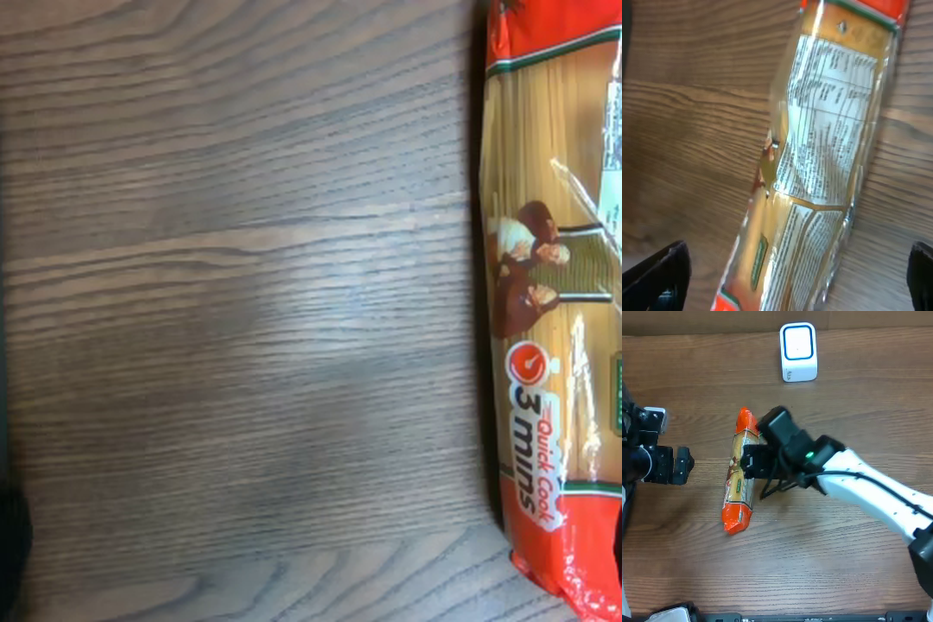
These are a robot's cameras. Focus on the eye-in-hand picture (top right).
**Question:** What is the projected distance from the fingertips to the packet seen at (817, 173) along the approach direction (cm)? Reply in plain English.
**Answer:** Ignoring sideways offset, the packet seen at (817, 173) is ahead of the fingertips along the tool axis by 6.1 cm.

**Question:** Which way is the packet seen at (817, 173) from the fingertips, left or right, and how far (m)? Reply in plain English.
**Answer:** The side-to-side move that centers the gripper on the packet seen at (817, 173) is 0.011 m right.

